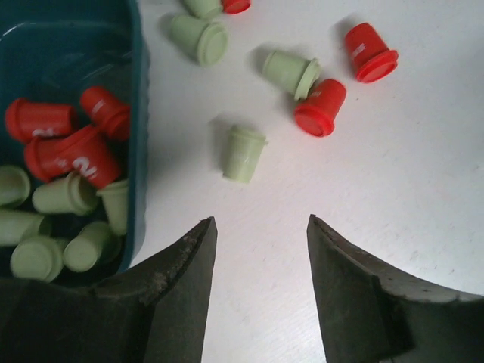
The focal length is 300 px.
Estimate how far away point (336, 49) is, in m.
0.266
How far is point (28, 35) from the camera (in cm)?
25.7
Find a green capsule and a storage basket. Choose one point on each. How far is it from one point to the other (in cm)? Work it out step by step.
Green capsule: pixel (243, 153), depth: about 23.5 cm
Storage basket: pixel (139, 114), depth: about 20.5 cm
Gap in the image plane: about 7.7 cm
Depth gap = 23.5 - 20.5 = 3.0 cm
Straight-line distance = sqrt(gap in the image plane^2 + depth gap^2) = sqrt(7.7^2 + 3.0^2) = 8.3 cm
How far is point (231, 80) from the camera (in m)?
0.264
